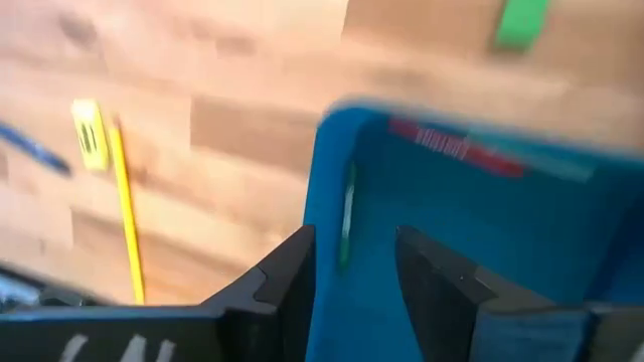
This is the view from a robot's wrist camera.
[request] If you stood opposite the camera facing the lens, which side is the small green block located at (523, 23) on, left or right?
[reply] left
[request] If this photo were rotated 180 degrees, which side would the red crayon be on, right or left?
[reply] left
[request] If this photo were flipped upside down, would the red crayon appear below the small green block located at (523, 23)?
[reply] no
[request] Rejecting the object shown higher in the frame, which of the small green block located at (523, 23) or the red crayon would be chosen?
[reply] the red crayon
